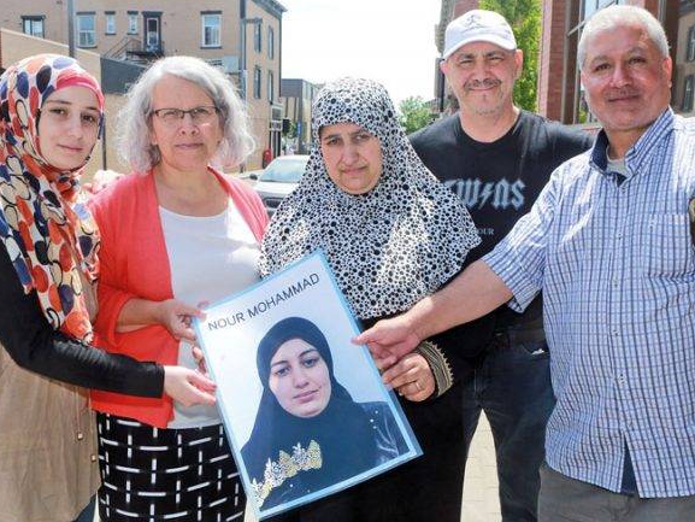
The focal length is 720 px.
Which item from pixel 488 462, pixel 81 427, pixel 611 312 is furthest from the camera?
pixel 488 462

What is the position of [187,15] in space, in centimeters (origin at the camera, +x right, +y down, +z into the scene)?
(-970, -1490, 4368)

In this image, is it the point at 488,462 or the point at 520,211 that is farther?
the point at 488,462

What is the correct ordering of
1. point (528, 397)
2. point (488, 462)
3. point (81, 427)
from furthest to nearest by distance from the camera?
point (488, 462) > point (528, 397) > point (81, 427)

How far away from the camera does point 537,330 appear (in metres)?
2.91

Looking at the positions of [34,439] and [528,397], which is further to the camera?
[528,397]

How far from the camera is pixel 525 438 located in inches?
112

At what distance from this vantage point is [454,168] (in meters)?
3.02

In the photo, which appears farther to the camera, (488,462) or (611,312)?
(488,462)

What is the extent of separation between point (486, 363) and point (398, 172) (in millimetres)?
1046

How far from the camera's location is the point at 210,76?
2565 mm

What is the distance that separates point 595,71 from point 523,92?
1642cm

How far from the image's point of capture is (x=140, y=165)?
259 cm

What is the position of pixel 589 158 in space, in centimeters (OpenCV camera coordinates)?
(74, -31, 217)

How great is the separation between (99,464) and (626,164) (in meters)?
2.00

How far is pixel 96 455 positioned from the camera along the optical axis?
2495 mm

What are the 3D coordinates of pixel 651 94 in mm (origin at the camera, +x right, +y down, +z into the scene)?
(889, -487, 2091)

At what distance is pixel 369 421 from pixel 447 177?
1292 mm

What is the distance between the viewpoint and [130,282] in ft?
8.17

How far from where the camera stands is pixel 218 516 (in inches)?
106

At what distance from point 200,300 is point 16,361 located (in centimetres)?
62

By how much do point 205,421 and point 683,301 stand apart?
164 centimetres

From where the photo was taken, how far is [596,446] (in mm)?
2070
